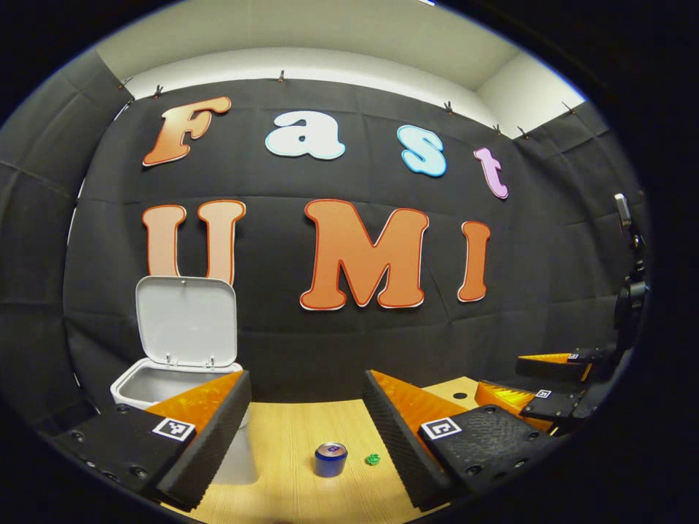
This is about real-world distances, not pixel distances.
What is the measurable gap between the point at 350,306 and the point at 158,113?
3.487ft

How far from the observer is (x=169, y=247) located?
1.645 ft

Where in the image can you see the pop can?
(331, 460)

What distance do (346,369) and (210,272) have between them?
0.51 metres

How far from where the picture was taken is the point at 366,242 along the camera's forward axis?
0.63 meters

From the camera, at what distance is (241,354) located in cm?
55.0

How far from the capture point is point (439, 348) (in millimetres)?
749

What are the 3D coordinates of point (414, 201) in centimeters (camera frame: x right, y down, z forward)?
(21.1, -21.3, 69.2)

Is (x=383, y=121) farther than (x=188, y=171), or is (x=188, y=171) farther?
(x=383, y=121)

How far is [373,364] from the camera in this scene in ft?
2.21

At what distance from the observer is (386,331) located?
67.1 cm

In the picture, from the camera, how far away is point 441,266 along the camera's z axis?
2.374ft

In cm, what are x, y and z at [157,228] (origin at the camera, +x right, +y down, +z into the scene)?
(-53.5, -11.6, 48.9)

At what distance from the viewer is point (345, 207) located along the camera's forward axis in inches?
24.09

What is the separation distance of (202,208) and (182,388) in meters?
0.52

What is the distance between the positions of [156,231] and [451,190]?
3.164ft

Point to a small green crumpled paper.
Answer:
(373, 459)

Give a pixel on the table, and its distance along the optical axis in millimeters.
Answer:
[290,437], 463 millimeters

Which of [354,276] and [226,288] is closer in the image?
[226,288]

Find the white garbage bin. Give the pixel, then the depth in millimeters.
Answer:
[144, 386], 258 millimeters

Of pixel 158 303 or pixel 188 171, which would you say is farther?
pixel 188 171
